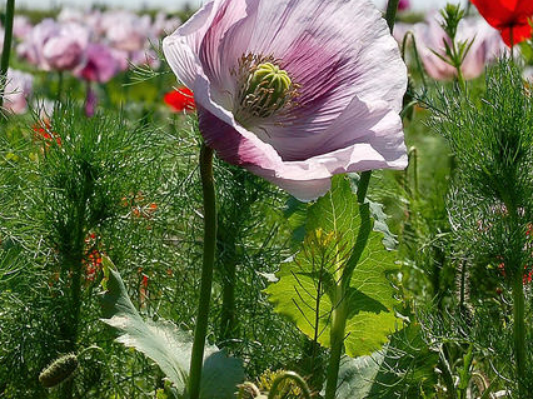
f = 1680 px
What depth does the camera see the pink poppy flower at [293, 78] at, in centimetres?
~63.8cm
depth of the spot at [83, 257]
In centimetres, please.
~70.7cm
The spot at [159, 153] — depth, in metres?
~0.734m
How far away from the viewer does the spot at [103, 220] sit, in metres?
~0.709m
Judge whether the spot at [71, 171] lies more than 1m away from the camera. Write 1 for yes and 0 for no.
0
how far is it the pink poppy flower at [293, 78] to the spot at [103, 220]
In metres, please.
~0.121m
